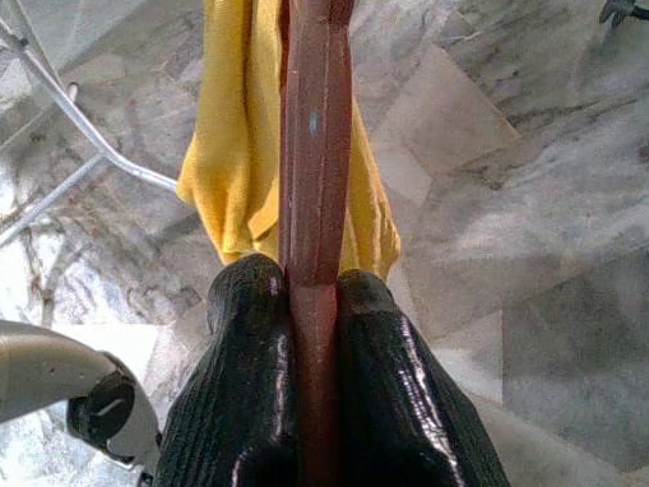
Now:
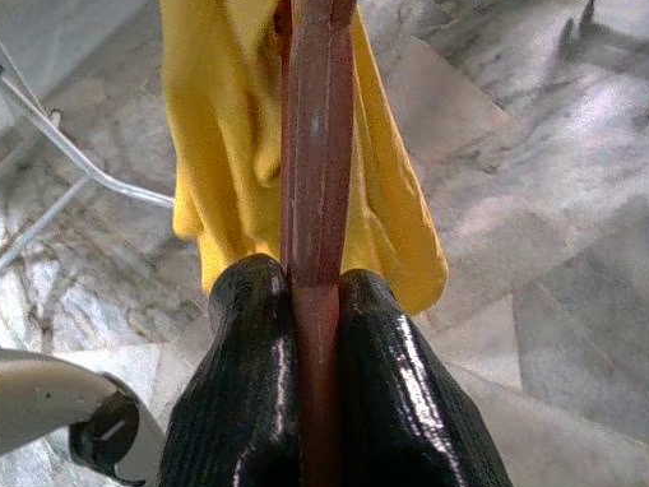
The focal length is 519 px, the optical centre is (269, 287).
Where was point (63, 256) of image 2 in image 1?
[69, 230]
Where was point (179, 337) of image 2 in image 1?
[176, 320]
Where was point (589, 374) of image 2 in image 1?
[568, 394]
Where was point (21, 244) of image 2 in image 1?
[29, 215]
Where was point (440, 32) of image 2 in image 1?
[461, 43]
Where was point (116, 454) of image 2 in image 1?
[110, 430]
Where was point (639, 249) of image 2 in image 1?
[630, 278]
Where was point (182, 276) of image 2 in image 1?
[185, 261]
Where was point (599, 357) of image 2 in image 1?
[580, 379]
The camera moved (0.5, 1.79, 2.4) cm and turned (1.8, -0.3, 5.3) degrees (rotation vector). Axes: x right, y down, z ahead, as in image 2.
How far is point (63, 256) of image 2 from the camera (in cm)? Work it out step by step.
Same point in image 1: (69, 230)
Lens distortion: small
Without the rotation = (69, 230) rotated by (-1.8, 0.3, -5.3) degrees = (69, 265)
Disparity in y = 265 − 256 = 9 px, too small to triangulate
Depth ≈ 111.8 cm
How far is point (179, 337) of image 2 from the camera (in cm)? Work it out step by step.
Same point in image 1: (176, 320)
Lens distortion: small
Without the rotation = (176, 320) rotated by (-1.8, 0.3, -5.3) degrees = (183, 345)
Disparity in y = 345 − 337 = 8 px, too small to triangulate
Depth ≈ 96.9 cm
